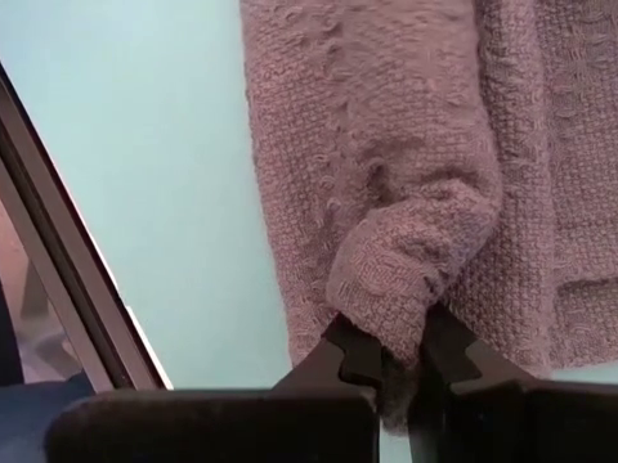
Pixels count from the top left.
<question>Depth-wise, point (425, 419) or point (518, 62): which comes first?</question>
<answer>Point (425, 419)</answer>
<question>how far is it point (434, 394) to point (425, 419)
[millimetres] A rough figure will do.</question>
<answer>8 millimeters</answer>
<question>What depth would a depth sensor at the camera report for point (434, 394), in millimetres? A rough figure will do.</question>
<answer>64 millimeters</answer>
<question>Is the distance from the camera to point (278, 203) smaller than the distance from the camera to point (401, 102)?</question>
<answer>No</answer>
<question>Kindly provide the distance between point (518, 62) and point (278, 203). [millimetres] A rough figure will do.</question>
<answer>69 millimeters</answer>
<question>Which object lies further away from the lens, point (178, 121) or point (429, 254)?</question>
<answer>Point (178, 121)</answer>
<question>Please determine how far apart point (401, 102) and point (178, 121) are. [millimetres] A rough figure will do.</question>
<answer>69 millimeters</answer>
